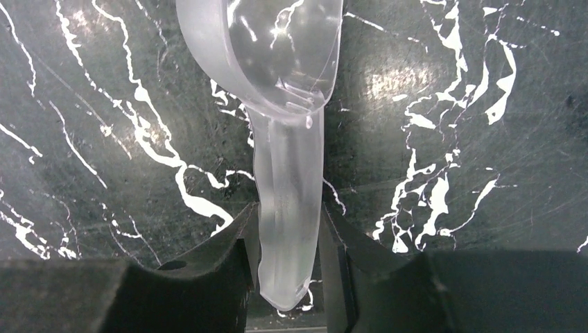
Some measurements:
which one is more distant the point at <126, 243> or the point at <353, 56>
The point at <126, 243> sits farther back.
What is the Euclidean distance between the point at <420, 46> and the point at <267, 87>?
It comes to 6.8 centimeters.
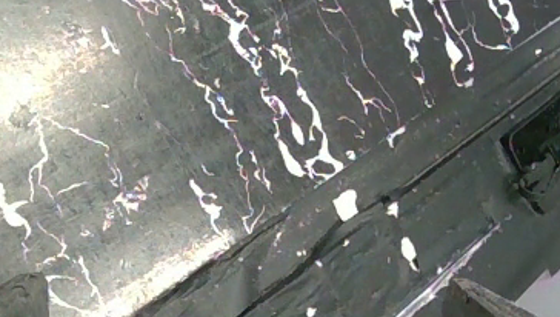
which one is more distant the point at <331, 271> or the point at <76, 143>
The point at <331, 271> sits farther back.
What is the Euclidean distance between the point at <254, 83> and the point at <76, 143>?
It comes to 11.8 centimeters.
